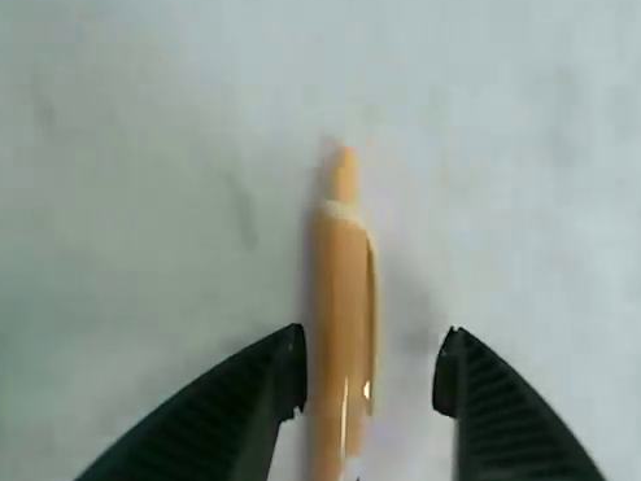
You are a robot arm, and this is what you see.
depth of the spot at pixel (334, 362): 5.4in
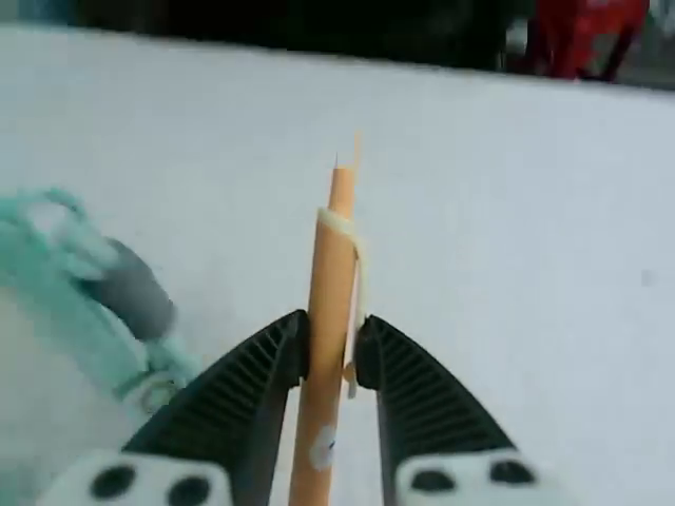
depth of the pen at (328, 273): 5.2in
